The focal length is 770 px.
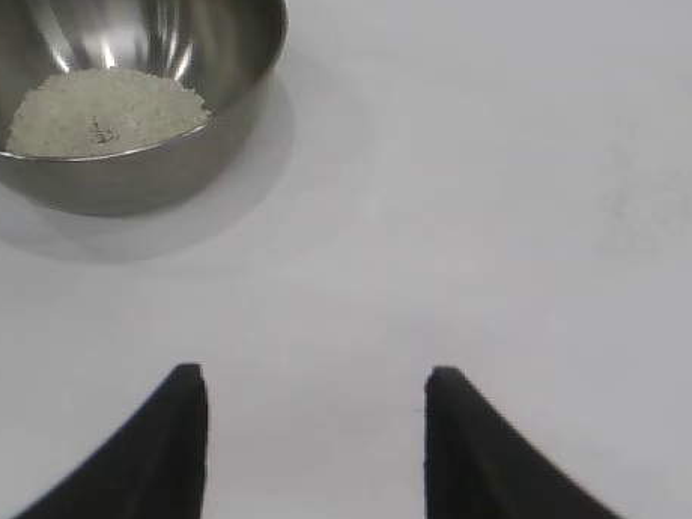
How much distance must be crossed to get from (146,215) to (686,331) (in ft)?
0.74

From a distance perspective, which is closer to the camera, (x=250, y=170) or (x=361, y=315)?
(x=361, y=315)

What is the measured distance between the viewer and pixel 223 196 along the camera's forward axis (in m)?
0.34

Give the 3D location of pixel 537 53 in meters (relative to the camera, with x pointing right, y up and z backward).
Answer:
(0.101, 0.109, -0.407)

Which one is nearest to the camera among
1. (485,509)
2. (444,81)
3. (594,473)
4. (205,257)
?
(485,509)

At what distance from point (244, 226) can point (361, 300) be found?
6.3 centimetres

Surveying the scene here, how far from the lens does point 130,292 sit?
0.31 m

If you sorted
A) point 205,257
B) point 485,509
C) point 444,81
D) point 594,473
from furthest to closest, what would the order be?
point 444,81 > point 205,257 > point 594,473 > point 485,509

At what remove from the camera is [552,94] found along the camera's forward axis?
388mm

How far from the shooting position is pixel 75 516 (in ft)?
0.26

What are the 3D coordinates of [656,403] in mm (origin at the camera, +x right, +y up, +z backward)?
(111, -51, -286)

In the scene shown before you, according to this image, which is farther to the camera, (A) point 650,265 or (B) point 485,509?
(A) point 650,265

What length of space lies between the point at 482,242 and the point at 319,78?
12.9 centimetres

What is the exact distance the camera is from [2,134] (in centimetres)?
35.1

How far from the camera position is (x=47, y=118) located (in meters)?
0.36

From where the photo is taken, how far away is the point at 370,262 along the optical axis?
322 mm

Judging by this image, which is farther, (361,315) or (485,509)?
(361,315)

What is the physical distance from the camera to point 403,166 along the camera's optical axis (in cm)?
35.6

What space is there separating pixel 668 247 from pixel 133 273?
8.79 inches

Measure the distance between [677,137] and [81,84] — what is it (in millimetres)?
289

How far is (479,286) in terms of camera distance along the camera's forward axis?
316 millimetres

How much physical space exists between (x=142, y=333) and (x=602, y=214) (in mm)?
201

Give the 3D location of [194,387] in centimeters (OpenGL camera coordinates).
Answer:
(-2.2, -1.8, -11.2)
